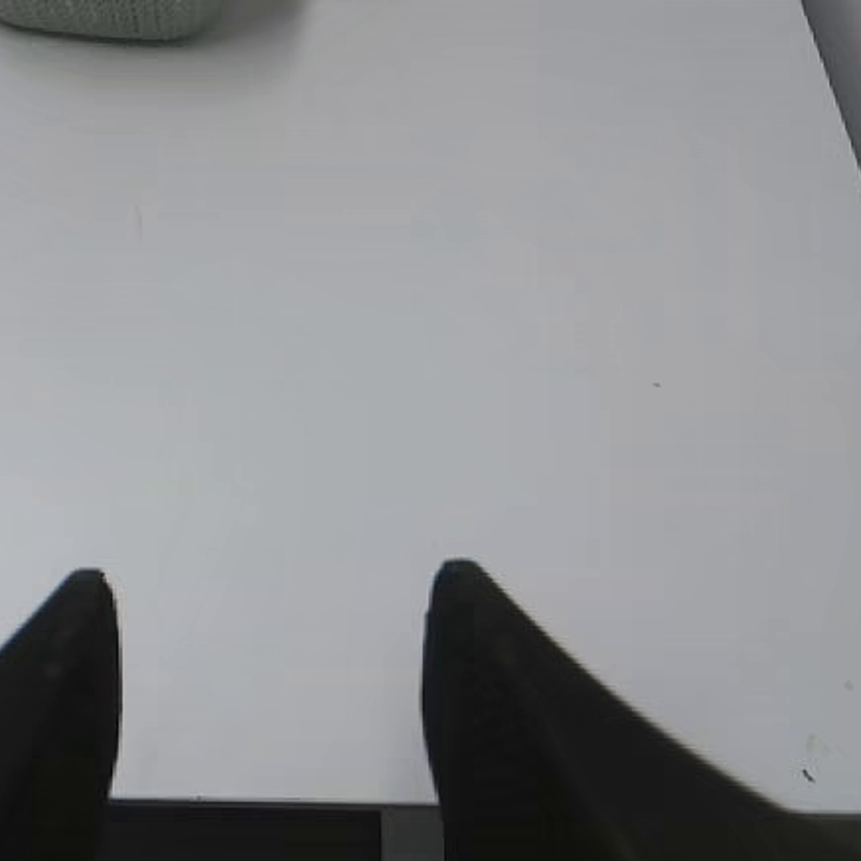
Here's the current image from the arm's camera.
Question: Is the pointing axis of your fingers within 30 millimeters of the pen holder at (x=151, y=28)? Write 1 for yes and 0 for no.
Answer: 0

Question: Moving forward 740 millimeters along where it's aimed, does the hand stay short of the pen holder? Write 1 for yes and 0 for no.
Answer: 0

